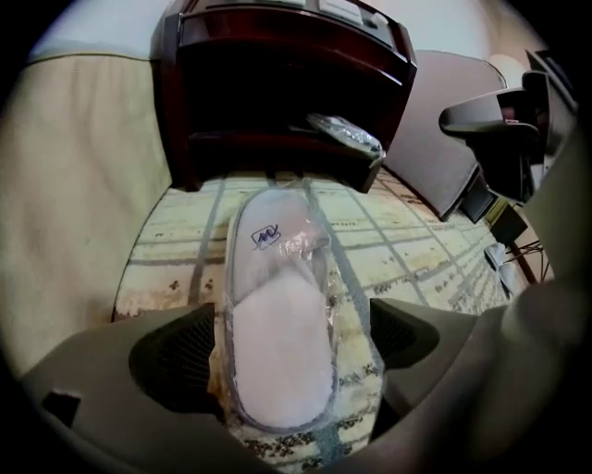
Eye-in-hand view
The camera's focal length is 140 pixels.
estimated 3D distance, the point at (412, 161) to the point at (224, 225) (inches) = 30
the point at (244, 170) depth estimate (inches) = 14
farther from camera (the point at (360, 295) vs the point at (224, 225)) = point at (224, 225)
measured distance the point at (178, 211) to the point at (244, 170) (inches) = 8
the point at (412, 161) distance to camera (inches) = 19
